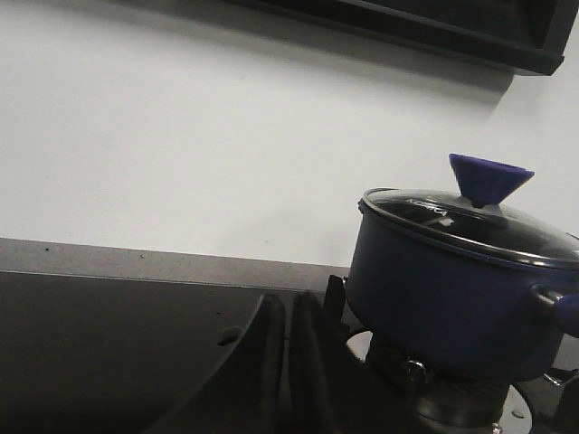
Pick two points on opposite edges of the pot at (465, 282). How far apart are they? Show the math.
Actual size ≈ 14.2 cm
Opposite edges: (452, 374), (486, 160)
Size in pixels = √((486 - 452)² + (374 - 160)²) = 217 px
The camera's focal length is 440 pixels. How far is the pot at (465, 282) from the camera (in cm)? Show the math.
Distance = focal length × actual size / size in pixels = 440 × 14.2 / 217 = 28.8 cm
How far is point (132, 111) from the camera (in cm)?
50.7
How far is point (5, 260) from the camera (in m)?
0.466
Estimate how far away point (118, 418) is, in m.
0.287
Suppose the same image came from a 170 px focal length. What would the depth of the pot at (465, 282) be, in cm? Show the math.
Distance = focal length × actual size / size in pixels = 170 × 14.2 / 217 = 11.1 cm
